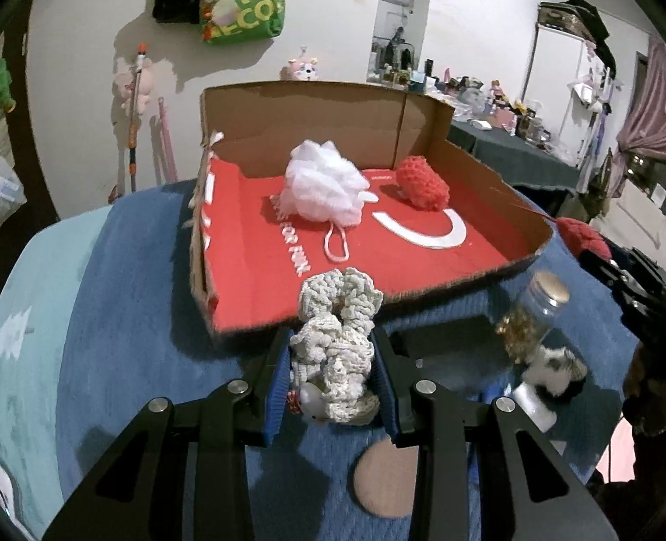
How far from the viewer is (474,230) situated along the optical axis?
325mm

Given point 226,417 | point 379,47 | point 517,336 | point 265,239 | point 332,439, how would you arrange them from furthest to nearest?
point 379,47, point 265,239, point 517,336, point 332,439, point 226,417

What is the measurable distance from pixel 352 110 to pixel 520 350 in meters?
0.347

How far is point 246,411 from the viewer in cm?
6.9

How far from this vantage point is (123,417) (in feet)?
0.397

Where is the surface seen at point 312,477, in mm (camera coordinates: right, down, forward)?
(-11, 120, 122)

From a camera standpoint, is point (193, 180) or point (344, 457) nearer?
point (344, 457)

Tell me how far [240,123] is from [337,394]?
32.4 centimetres

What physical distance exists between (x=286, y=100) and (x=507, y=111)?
153.8 centimetres

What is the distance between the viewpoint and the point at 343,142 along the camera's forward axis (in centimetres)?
35.7

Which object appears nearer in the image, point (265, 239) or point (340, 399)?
point (340, 399)

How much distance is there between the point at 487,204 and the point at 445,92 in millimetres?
1104

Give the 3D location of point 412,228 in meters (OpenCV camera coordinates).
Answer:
(0.092, -0.048, 0.303)

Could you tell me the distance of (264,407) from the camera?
0.070 m

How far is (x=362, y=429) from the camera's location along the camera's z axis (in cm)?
14.8

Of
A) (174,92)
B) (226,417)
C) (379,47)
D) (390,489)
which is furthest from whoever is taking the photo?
(379,47)

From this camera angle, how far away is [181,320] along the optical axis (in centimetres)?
18.5

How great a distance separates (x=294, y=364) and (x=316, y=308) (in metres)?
0.027

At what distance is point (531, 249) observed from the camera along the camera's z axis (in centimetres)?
26.5

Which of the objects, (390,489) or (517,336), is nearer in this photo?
(390,489)

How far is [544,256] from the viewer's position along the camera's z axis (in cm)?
31.5

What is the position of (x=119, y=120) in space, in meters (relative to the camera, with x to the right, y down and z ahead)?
(-0.930, -0.649, 0.758)

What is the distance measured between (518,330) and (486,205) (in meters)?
0.212
